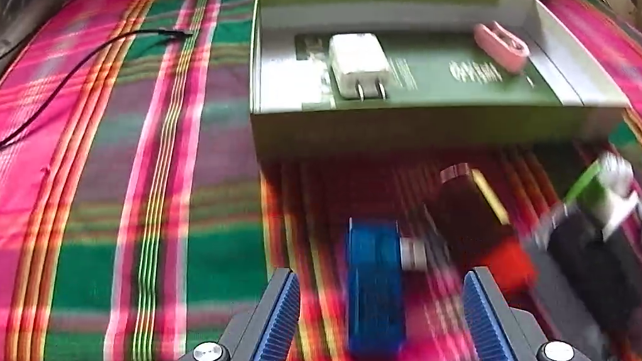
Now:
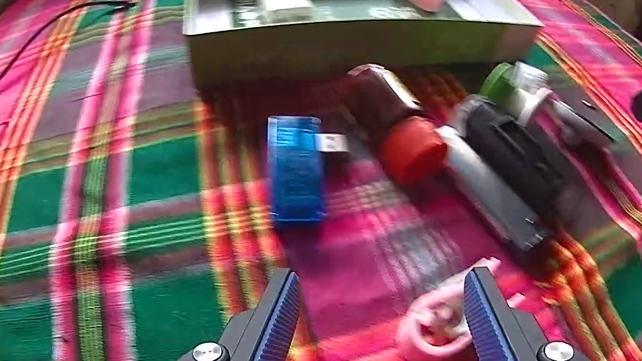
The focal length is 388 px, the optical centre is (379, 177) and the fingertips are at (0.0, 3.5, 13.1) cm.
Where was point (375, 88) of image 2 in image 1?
[465, 202]
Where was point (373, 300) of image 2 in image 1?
out of view
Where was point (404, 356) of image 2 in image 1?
out of view
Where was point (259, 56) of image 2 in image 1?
[332, 134]
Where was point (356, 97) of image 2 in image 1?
[443, 207]
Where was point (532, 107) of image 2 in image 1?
[620, 217]
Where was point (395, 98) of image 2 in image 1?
[488, 217]
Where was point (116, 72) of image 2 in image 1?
[169, 126]
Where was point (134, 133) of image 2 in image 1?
[191, 213]
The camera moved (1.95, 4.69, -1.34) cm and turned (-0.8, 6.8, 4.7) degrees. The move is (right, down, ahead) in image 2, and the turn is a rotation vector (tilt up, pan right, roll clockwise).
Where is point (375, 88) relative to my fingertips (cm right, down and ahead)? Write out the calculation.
Match in image 1: (465, 202)
Lens distortion: small
Without the rotation = (465, 202) rotated by (0.8, -6.8, -4.7) degrees = (419, 191)
Shift in y = 191 - 88 = 103 px
Pixels from centre = 191 - 177 = 14 px
Depth = (focal length · move down - pixels from centre · move ahead) / shift = (388 · 4.69 - 14 · (-1.34)) / 103 = (1819.72 - (-18.76)) / 103 = 1838.48 / 103 = 17.8 cm
Right of the camera = (x - centre x) · depth / focal length = (375 - 379) · 17.8 / 388 = -0.2 cm
Down from the camera = (y - centre y) · depth / focal length = (88 - 177) · 17.8 / 388 = -4.1 cm
From the fingertips = (right, down, depth) - fingertips = (-0.2, -4.1, 17.8) - (0.0, 3.5, 13.1) = (-0.2, -7.6, 4.7) cm
Between the fingers? no
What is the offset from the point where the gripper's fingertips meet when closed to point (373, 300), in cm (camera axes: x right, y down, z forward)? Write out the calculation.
Match in image 1: out of view, so can't triangulate
Depth ≈ 14.2 cm
Right of the camera ≈ -0.2 cm
Down from the camera ≈ 4.7 cm
From the fingertips = (right, down, depth) - fingertips = (-0.2, 4.7, 14.2) - (0.0, 3.5, 13.1) = (-0.2, 1.2, 1.1) cm
Between the fingers? maybe
